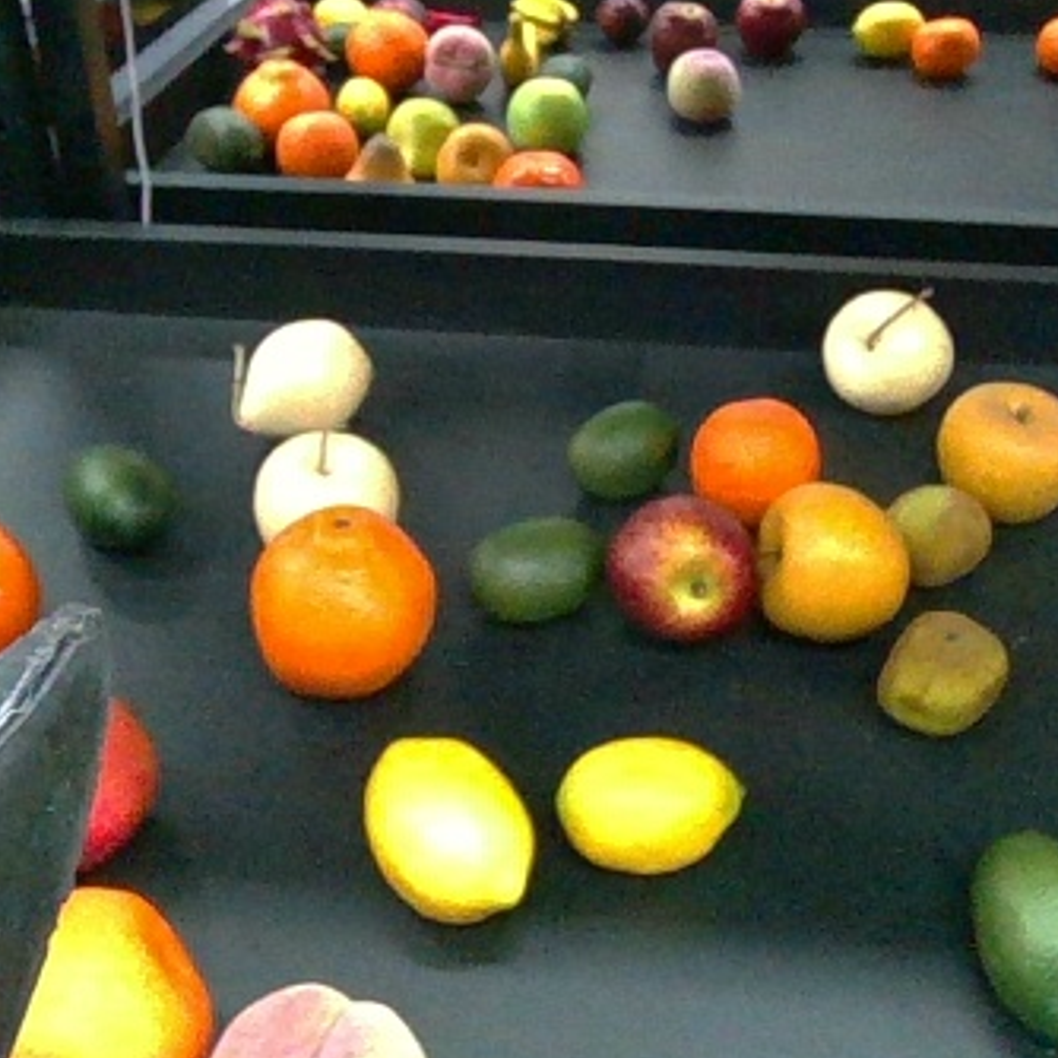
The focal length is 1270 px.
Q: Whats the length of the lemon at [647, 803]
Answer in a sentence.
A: The overall length of the lemon at [647, 803] works out to 8.3 centimeters.
